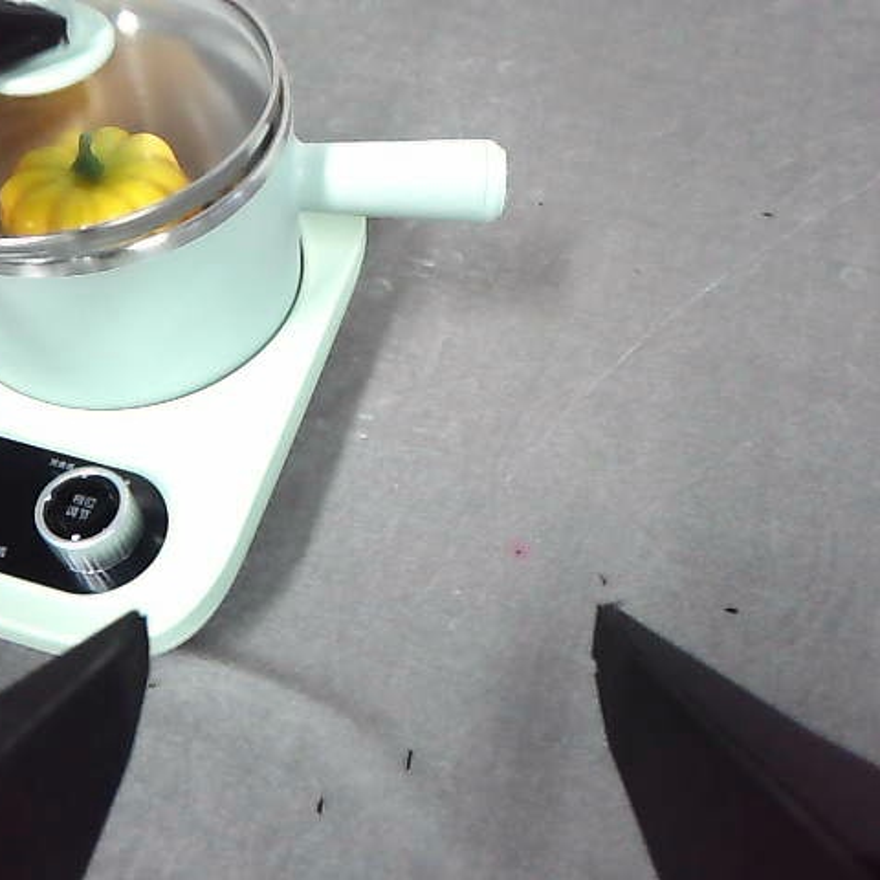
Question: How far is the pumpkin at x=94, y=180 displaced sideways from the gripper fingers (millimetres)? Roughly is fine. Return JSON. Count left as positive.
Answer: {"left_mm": 109}

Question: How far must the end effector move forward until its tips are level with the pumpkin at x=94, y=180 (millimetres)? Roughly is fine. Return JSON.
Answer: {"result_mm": 240}

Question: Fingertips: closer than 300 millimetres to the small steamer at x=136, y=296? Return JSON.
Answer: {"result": true}

